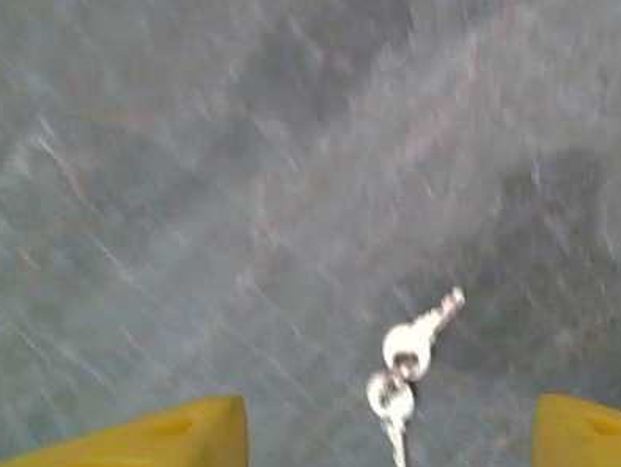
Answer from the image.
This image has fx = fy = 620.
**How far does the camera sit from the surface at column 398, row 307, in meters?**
Approximately 0.181 m

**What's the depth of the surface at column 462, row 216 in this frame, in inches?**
Approximately 6.8 in

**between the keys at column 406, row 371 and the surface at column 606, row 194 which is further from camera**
The keys at column 406, row 371

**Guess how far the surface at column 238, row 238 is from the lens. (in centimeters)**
Approximately 19.8 cm

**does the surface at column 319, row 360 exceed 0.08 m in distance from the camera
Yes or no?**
Yes

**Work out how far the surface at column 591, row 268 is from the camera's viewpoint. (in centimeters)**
Approximately 16.0 cm

